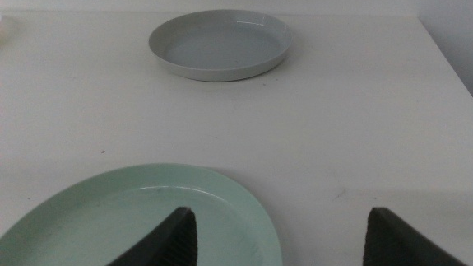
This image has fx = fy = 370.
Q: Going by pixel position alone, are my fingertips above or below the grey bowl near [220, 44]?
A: below
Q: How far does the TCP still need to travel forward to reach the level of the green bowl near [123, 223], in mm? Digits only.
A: 131
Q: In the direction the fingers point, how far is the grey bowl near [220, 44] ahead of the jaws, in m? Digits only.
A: 0.427
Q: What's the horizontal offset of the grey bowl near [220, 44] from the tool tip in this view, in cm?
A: left: 6.7
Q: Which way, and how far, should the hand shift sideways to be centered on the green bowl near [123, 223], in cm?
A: left: 10.7
